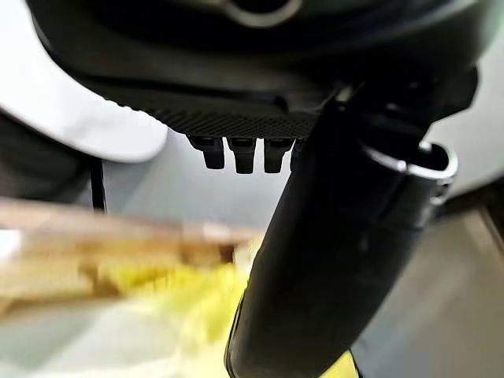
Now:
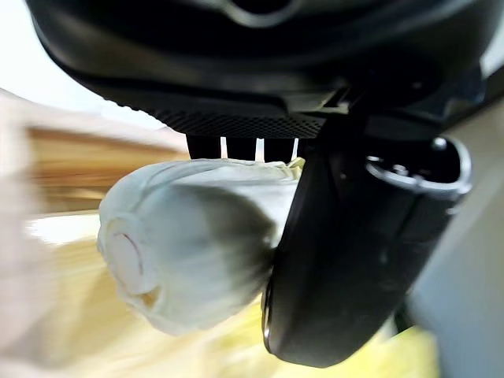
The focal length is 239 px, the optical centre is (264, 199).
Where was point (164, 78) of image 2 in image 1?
on the gripper
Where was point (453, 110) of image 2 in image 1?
on the gripper
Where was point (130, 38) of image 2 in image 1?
on the gripper
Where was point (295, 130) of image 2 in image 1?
on the gripper
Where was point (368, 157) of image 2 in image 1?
on the gripper
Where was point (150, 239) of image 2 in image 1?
out of view
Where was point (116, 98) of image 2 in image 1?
on the gripper
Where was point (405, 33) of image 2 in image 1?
on the gripper
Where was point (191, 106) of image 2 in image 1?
on the gripper
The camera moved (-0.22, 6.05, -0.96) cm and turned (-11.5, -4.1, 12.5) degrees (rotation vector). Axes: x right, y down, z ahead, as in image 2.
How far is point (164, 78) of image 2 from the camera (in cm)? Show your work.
In image 1: it moves with the camera, so can't triangulate
Depth ≈ 5.1 cm
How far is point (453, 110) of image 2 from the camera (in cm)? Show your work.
In image 1: it moves with the camera, so can't triangulate
Depth ≈ 5.3 cm
